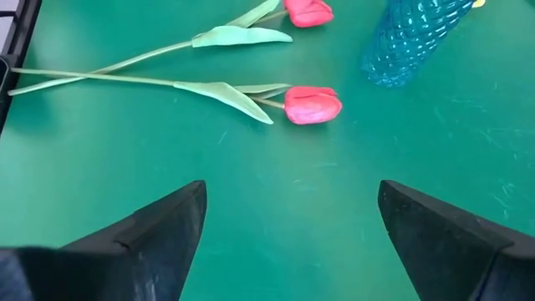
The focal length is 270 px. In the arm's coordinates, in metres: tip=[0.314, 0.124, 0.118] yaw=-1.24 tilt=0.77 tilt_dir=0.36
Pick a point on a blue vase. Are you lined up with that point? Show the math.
Blue vase: at (419, 21)
Where the gripper would land if lowered vertically: (283, 231)
Gap right in the image ≈ 0.104 m
Gap up in the image ≈ 0.144 m
Image right, in the arm's axes = (cos(yaw), sin(yaw)) = (cos(-1.24), sin(-1.24)) = (0.325, -0.946)
Image up, in the arm's axes = (-sin(yaw), cos(yaw)) = (0.946, 0.325)
Move = gap right × image right + gap up × image up = 0.104 × (0.325, -0.946) + 0.144 × (0.946, 0.325) = (0.170, -0.052) m
New position = tip + move = (0.314, 0.124) + (0.170, -0.052) = (0.484, 0.072) m
Distance to move = √(0.170² + (-0.052)²) = 0.178 m
Lined up (within 0.02 m)? 0.178 ≥ 0.02, so no
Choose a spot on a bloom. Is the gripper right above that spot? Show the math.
Bloom: at (313, 104)
Where the gripper would land if lowered vertically: (283, 231)
Gap right in the image ≈ 0.026 m
Gap up in the image ≈ 0.099 m
Image right, in the arm's axes = (cos(yaw), sin(yaw)) = (cos(-1.24), sin(-1.24)) = (0.325, -0.946)
Image up, in the arm's axes = (-sin(yaw), cos(yaw)) = (0.946, 0.325)
Move = gap right × image right + gap up × image up = 0.026 × (0.325, -0.946) + 0.099 × (0.946, 0.325) = (0.102, 0.008) m
New position = tip + move = (0.314, 0.124) + (0.102, 0.008) = (0.416, 0.132) m
Distance to move = √(0.102² + 0.008²) = 0.102 m
Lined up (within 0.02 m)? 0.102 ≥ 0.02, so no
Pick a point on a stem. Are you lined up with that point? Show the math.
Stem: at (270, 103)
Where the gripper would land if lowered vertically: (283, 231)
Gap right in the image ≈ -0.010 m
Gap up in the image ≈ 0.116 m
Image right, in the arm's axes = (cos(yaw), sin(yaw)) = (cos(-1.24), sin(-1.24)) = (0.325, -0.946)
Image up, in the arm's axes = (-sin(yaw), cos(yaw)) = (0.946, 0.325)
Move = gap right × image right + gap up × image up = -0.010 × (0.325, -0.946) + 0.116 × (0.946, 0.325) = (0.106, 0.047) m
New position = tip + move = (0.314, 0.124) + (0.106, 0.047) = (0.420, 0.171) m
Distance to move = √(0.106² + 0.047²) = 0.116 m
Lined up (within 0.02 m)? 0.116 ≥ 0.02, so no
